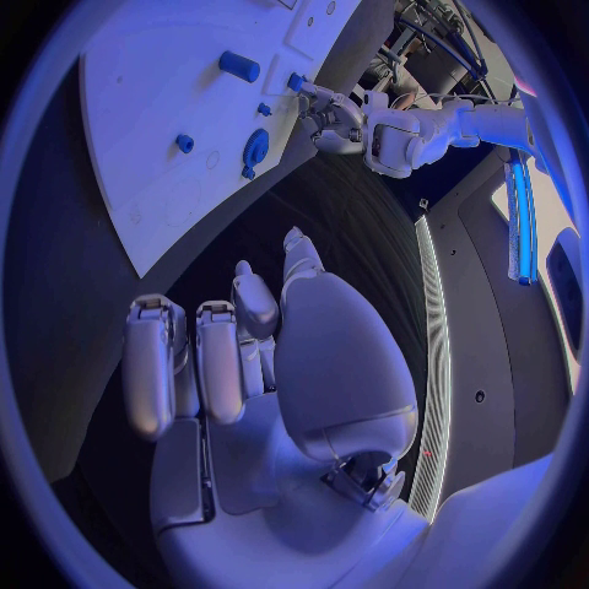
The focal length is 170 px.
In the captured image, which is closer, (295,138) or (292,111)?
(292,111)

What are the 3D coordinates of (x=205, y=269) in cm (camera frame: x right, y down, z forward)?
(-19.2, -4.4, 34.6)

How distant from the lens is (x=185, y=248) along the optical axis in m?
0.268

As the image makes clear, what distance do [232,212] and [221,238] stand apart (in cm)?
5.8

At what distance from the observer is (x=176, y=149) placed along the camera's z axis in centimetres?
12.1

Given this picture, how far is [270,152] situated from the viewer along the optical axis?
321 millimetres

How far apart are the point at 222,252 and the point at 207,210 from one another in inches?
5.00

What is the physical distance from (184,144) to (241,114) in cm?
10.6

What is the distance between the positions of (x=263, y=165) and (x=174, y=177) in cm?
23.8

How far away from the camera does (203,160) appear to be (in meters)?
0.170

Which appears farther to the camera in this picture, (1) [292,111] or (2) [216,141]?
(1) [292,111]

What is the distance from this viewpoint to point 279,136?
0.985ft

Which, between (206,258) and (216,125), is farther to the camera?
(206,258)

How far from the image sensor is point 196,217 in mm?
241

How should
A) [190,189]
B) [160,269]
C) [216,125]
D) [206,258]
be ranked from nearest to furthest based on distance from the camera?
[216,125] → [190,189] → [160,269] → [206,258]

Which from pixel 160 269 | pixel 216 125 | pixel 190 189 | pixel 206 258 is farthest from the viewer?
pixel 206 258

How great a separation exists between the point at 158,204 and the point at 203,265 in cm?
20.3

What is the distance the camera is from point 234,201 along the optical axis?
34.0 cm

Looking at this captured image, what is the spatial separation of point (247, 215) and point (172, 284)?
0.825ft

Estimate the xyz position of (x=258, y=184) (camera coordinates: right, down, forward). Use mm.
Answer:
(-83, -230, 395)

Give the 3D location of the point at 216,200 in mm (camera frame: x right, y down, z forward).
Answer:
(-132, -134, 263)

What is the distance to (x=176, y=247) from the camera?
0.236 metres

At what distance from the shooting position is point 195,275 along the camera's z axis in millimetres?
330
